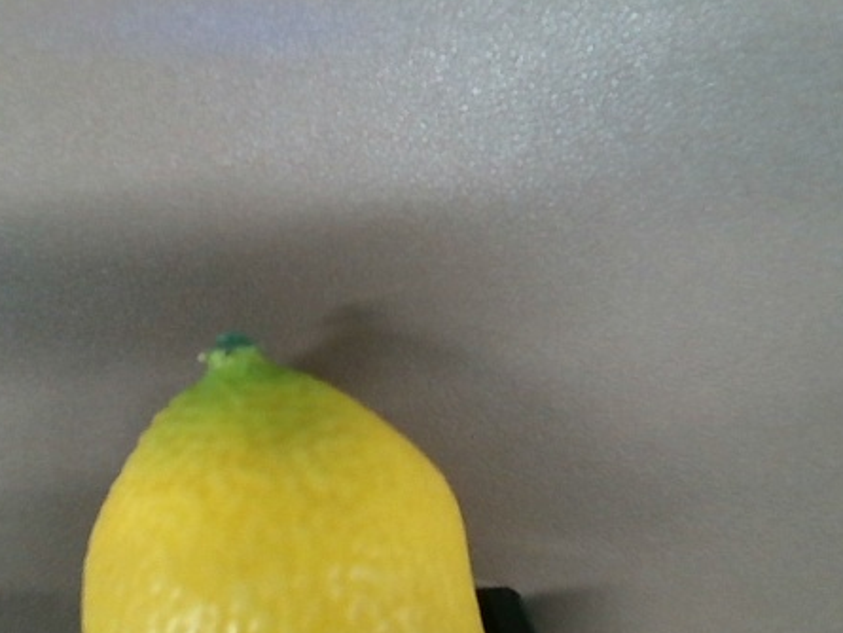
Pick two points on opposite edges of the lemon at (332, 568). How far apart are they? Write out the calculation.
Real size ≈ 5.5 cm
Edge pixels: (86, 568), (468, 568)
Size in the image = 468 - 86 = 382 px
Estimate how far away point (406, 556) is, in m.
0.098
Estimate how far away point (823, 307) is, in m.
0.134
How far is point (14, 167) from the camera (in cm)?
12.7
